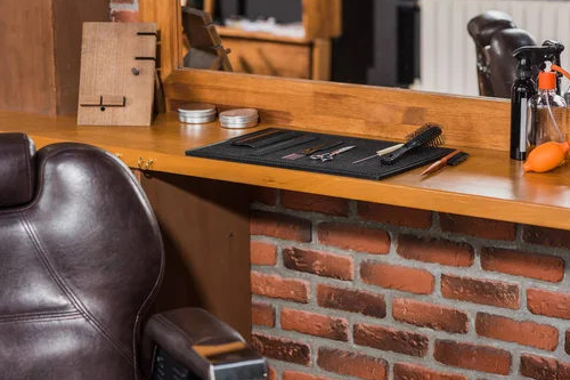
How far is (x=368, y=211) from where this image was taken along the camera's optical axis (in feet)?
9.81

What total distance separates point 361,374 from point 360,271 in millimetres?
301

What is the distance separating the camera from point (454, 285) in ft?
9.52

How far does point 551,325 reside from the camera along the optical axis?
279 cm

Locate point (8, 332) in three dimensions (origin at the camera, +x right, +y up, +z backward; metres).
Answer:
(-0.55, -0.29, -2.29)

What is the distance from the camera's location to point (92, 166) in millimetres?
2333

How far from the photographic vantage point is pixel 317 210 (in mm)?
3074

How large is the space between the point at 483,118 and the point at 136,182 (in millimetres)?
866

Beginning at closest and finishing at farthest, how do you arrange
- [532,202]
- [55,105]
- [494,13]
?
[532,202]
[494,13]
[55,105]

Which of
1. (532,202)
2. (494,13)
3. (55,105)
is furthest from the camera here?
(55,105)

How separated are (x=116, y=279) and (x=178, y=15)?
3.38 ft

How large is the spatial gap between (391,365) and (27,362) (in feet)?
3.71

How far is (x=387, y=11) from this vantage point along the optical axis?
9.28 ft

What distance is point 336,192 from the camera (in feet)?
8.06

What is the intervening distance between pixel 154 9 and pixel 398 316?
1061 mm

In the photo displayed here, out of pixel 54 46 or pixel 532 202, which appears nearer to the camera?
pixel 532 202

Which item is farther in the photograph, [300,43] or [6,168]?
[300,43]

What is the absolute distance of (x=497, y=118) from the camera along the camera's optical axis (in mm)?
2704

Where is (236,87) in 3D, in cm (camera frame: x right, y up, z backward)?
(-13, 27, -305)

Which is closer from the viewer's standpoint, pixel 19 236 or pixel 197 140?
pixel 19 236

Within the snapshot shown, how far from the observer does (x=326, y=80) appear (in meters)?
2.93

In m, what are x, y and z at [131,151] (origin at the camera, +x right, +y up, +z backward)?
(-0.36, 0.09, -2.72)

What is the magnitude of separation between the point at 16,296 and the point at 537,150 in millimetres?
1142
